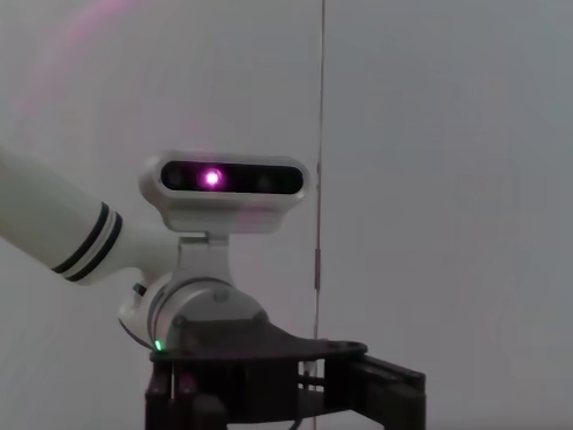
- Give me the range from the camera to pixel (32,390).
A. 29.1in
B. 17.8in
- A
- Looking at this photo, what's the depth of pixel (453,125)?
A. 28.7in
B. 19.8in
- A
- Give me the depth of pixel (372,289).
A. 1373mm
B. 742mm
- B
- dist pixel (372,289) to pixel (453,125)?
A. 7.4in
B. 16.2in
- A
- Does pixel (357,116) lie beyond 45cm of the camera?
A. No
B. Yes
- B
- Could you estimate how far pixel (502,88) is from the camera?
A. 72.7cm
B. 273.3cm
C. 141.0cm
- A
